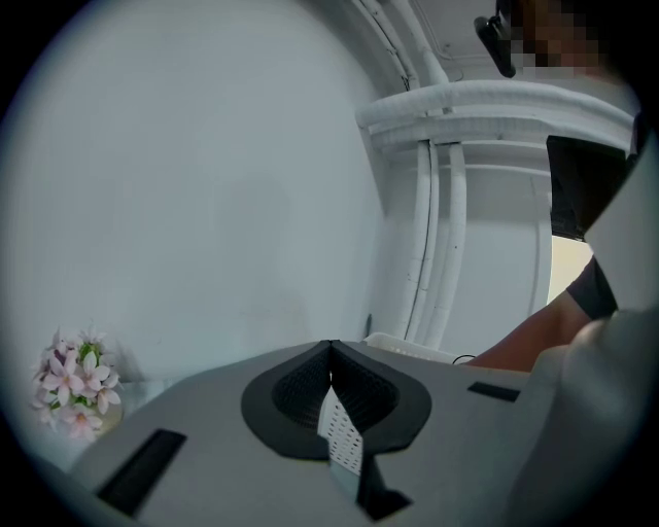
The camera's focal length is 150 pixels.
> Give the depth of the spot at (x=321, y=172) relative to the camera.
The camera is 590 millimetres from the spot at (x=321, y=172).
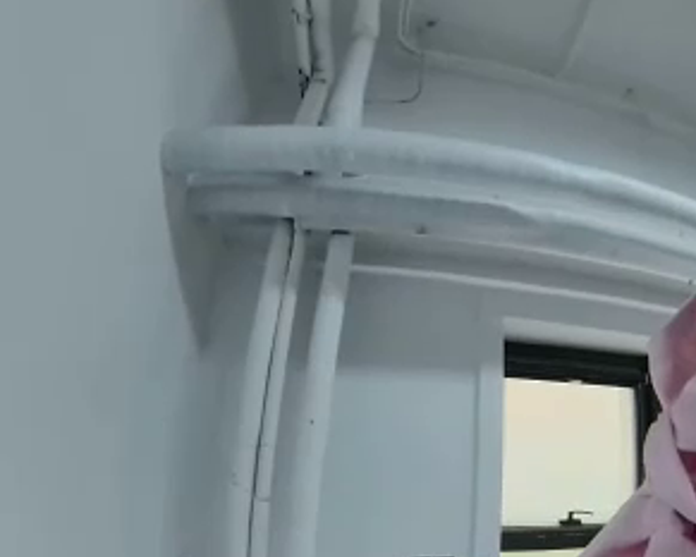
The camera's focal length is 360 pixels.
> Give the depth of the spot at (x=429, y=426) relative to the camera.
The camera is 1157 millimetres from the spot at (x=429, y=426).
